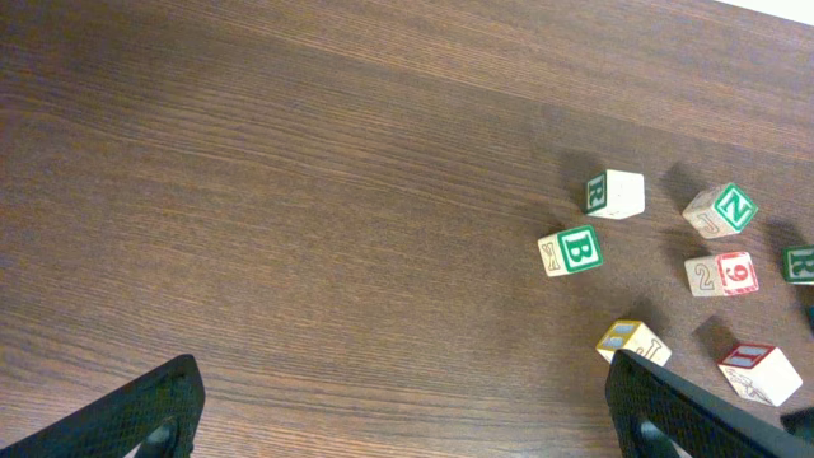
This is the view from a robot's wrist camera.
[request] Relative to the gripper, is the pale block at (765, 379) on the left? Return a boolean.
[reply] false
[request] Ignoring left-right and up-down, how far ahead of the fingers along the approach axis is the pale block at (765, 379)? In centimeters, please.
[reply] About 14.8 cm along the axis.
